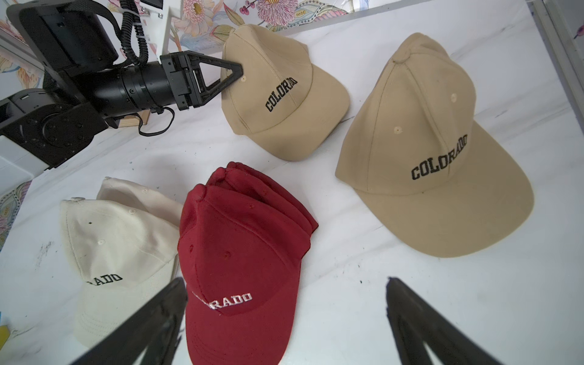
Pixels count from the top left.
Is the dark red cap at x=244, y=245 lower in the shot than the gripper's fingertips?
No.
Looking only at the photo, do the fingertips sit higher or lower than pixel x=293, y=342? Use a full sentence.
The fingertips are higher in the photo.
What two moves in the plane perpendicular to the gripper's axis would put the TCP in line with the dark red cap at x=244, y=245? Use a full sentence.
It's 44 mm left and 68 mm down in the gripper's frame.
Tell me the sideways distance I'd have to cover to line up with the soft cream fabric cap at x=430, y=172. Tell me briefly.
Around 170 mm right.
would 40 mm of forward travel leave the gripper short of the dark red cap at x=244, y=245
Yes
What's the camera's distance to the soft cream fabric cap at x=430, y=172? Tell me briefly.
Maybe 241 mm.
